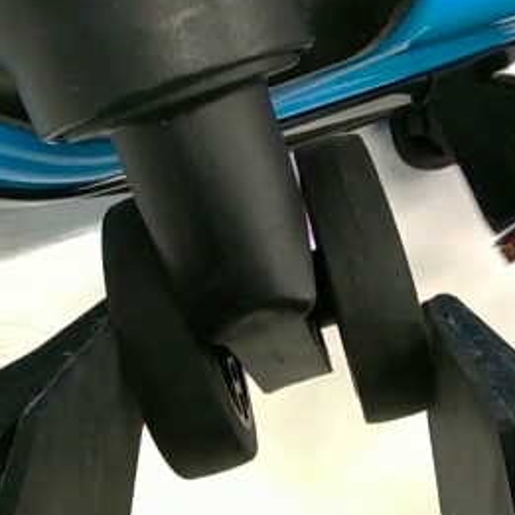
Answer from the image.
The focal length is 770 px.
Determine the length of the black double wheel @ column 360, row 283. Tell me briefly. It comes to about 1.9 inches.
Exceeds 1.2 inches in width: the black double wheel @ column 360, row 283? No
